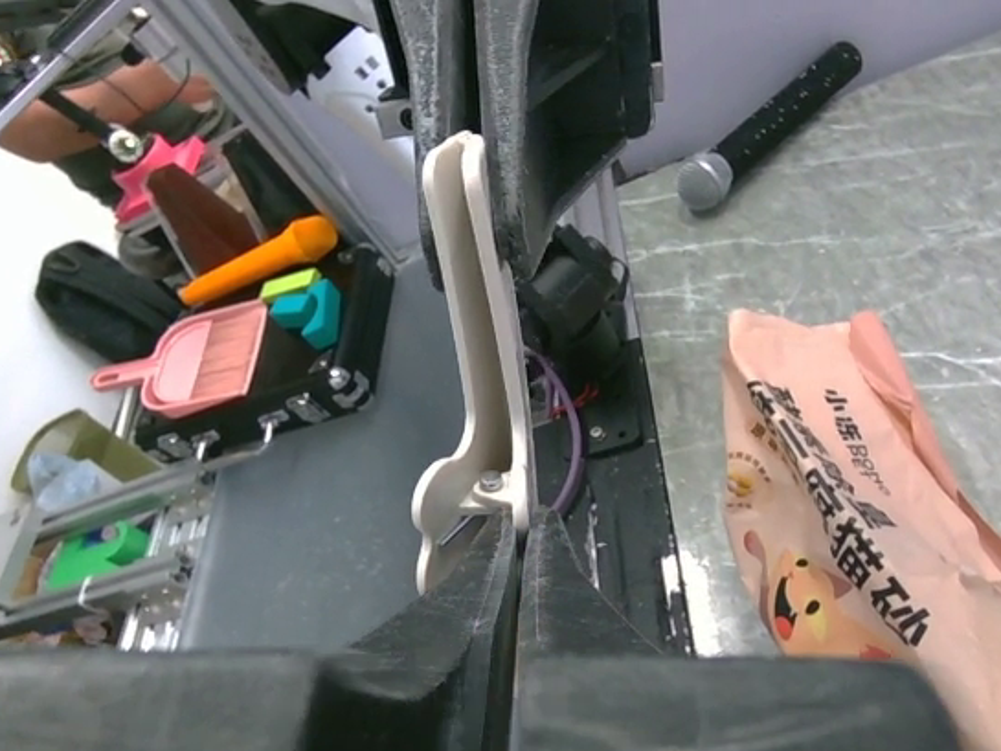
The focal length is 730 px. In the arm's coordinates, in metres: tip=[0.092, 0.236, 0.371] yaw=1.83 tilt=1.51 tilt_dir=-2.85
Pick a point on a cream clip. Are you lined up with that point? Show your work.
Cream clip: at (465, 331)
Going straight down, the gripper lands at: (525, 526)
Gap right in the picture ≈ 0.004 m
Gap up in the picture ≈ 0.024 m
Picture right, in the arm's axes = (cos(yaw), sin(yaw)) = (cos(1.83), sin(1.83)) = (-0.256, 0.967)
Picture up, in the arm's axes = (-sin(yaw), cos(yaw)) = (-0.967, -0.256)
Move = gap right · picture right + gap up · picture up = 0.004 · (-0.256, 0.967) + 0.024 · (-0.967, -0.256) = (-0.024, -0.002) m
Goal = tip + move = (0.092, 0.236) + (-0.024, -0.002) = (0.068, 0.234) m
Length of the move = √((-0.024)² + (-0.002)²) = 0.024 m
Lined up (within 0.02 m)? 0.024 ≥ 0.02, so no
